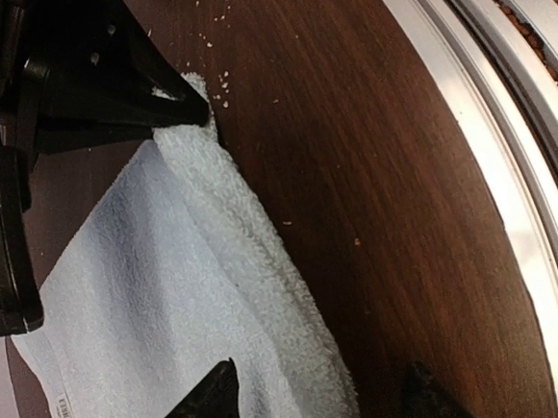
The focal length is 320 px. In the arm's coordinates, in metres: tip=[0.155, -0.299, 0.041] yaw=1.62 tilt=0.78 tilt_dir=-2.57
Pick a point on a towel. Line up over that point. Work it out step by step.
Towel: at (176, 282)
Where the gripper would land: (353, 360)
Offset right in the image: about -0.094 m
Offset up in the image: about 0.030 m
Image right, in the arm's axes = (cos(yaw), sin(yaw)) = (cos(1.62), sin(1.62)) = (-0.049, 0.999)
Image up, in the arm's axes = (-sin(yaw), cos(yaw)) = (-0.999, -0.049)
Move = offset right * image right + offset up * image up = -0.094 * (-0.049, 0.999) + 0.030 * (-0.999, -0.049) = (-0.025, -0.095) m
Target = tip + move = (0.155, -0.299) + (-0.025, -0.095) = (0.130, -0.394) m
Length of the move = sqrt((-0.025)^2 + (-0.095)^2) = 0.098 m
Lined up to begin with (within 0.02 m)? 0.098 >= 0.02, so no
